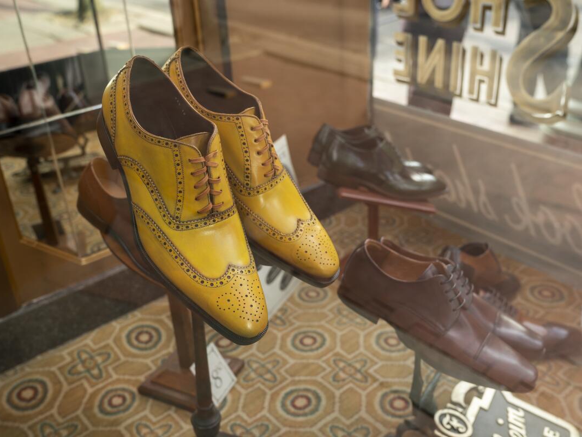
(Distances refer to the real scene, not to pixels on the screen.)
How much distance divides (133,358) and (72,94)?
2.13ft

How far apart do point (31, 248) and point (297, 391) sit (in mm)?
734

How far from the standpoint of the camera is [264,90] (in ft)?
4.65

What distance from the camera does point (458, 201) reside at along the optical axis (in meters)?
1.73

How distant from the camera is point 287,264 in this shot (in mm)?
761

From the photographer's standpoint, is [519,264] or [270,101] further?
[519,264]

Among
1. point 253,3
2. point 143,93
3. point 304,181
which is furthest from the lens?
point 253,3

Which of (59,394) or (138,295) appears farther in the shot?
(138,295)

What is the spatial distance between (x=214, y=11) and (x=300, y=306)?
30.7 inches

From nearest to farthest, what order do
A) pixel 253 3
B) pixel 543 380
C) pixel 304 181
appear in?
1. pixel 543 380
2. pixel 304 181
3. pixel 253 3

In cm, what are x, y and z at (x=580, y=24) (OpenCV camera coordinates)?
(74, -50, 140)

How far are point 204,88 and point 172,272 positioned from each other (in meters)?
0.26

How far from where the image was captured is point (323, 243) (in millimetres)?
766

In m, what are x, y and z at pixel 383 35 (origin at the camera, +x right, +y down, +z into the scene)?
(0.29, -0.58, 1.73)

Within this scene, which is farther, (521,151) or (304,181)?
(521,151)

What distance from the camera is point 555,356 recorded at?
3.47 feet

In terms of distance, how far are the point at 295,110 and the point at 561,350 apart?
0.93 metres

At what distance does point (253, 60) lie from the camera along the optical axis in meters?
1.43

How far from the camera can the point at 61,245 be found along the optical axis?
1364mm

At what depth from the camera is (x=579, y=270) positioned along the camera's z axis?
4.83 ft

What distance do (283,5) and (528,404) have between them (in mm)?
1196

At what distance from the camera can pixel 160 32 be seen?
1.29 m

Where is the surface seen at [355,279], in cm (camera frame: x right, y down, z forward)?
(11, 10, 92)
